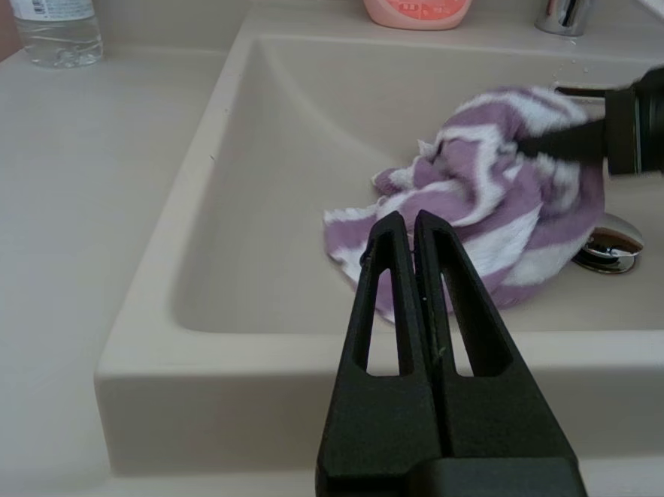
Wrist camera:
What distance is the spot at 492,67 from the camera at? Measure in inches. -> 16.1 in
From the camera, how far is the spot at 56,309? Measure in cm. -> 23.8 cm
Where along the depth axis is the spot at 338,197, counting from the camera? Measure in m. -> 0.373 m
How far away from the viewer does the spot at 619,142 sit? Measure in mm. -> 260 mm
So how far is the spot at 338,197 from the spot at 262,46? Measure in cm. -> 13.7 cm
